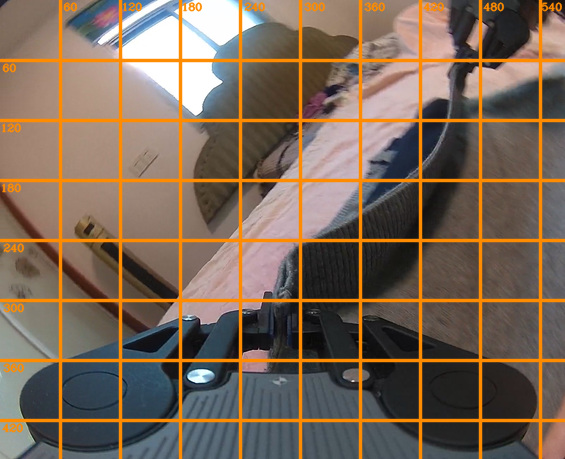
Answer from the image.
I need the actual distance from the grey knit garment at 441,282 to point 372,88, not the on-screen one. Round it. 0.7 meters
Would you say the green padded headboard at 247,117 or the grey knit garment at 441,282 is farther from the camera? The green padded headboard
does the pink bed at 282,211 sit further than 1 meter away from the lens No
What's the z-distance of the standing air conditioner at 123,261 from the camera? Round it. 1.1 meters
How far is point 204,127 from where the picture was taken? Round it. 1.4 meters
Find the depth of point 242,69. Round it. 1.4 meters
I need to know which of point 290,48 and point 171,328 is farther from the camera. Point 290,48
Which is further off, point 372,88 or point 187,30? Point 187,30
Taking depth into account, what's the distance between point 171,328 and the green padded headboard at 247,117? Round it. 1.6 meters
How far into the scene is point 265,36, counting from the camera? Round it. 1.5 meters
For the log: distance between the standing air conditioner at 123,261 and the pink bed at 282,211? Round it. 0.9 meters
